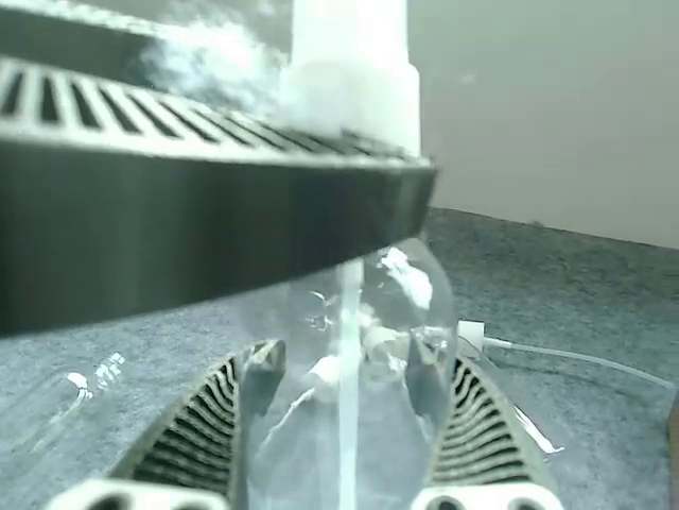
### Work out how far pixel x=247, y=404 is from the camera's viewpoint. Report lengths in cm.
~10.2 cm.

### Please verify whether the lens is less than 39 cm from pixel x=578, y=410. Answer yes or no.
Yes.

### Next, the distance between pixel x=247, y=404 and pixel x=485, y=203. Report lengths in cm.
~40.7 cm.

### Give the depth of pixel x=485, y=203 relative to the camera. Report lengths in cm.
~47.0 cm.

### Of the two, pixel x=486, y=148 and pixel x=41, y=47, which one is farther back?
Pixel x=486, y=148.

